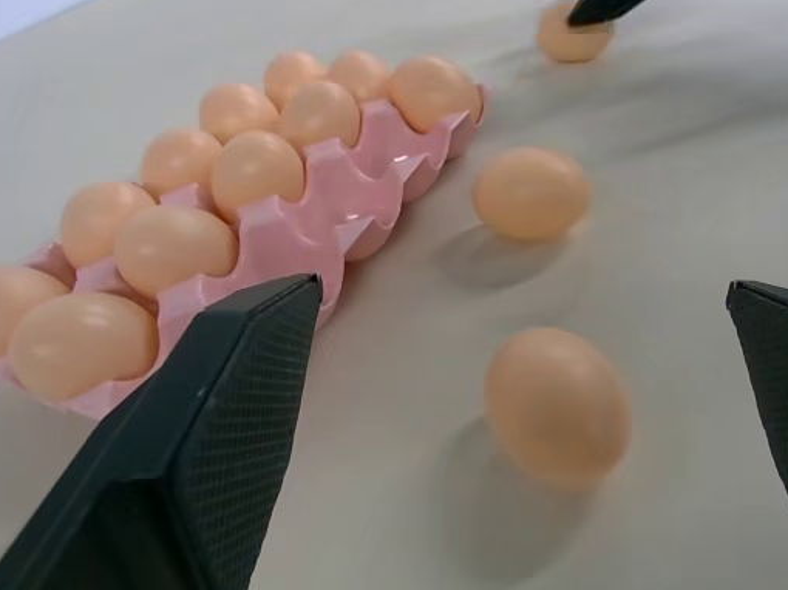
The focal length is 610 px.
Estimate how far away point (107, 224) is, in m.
0.228
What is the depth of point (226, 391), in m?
0.065
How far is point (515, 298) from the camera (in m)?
0.243
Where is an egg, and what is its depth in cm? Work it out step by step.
Pixel: (557, 399)
Edge pixels: (499, 349), (615, 465)
Span in pixels = sqrt((615 - 499)^2 + (465 - 349)^2) = 164 px
Physical span: about 4.4 cm
Depth = focal length * physical span / span in pixels = 610 * 4.4 / 164 = 16.4 cm
